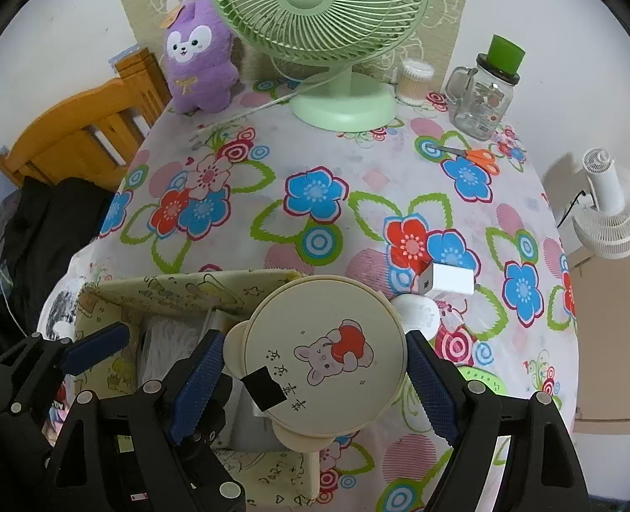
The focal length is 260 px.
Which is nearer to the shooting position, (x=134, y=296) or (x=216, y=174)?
(x=134, y=296)

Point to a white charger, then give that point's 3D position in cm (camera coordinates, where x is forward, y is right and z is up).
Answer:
(447,280), at (21.5, 12.1, -2.1)

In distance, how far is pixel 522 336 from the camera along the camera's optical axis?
0.221 m

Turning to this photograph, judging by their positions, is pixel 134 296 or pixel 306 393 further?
pixel 134 296

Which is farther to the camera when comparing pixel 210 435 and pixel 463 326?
pixel 463 326

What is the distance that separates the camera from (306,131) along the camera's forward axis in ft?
1.134

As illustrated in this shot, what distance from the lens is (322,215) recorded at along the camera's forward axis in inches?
11.27

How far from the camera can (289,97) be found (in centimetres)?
37.8

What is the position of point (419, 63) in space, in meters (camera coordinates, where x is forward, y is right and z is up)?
(0.320, 0.175, 0.325)

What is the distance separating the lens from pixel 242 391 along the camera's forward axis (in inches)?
8.18

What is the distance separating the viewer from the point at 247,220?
0.939 feet

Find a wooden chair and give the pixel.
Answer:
(76,145)

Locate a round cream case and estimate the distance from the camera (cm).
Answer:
[325,355], 10.5 cm

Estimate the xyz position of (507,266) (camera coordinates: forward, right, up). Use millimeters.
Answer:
(257, 237, -11)

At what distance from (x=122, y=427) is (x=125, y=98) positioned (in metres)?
0.604

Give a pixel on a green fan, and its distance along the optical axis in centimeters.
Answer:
(341,103), 34.0 centimeters

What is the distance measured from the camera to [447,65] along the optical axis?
346 mm

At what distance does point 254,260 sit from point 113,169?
0.703 metres

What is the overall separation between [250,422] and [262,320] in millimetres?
153

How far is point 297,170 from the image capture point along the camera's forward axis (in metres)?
0.315

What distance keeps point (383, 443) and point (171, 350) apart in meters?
0.217
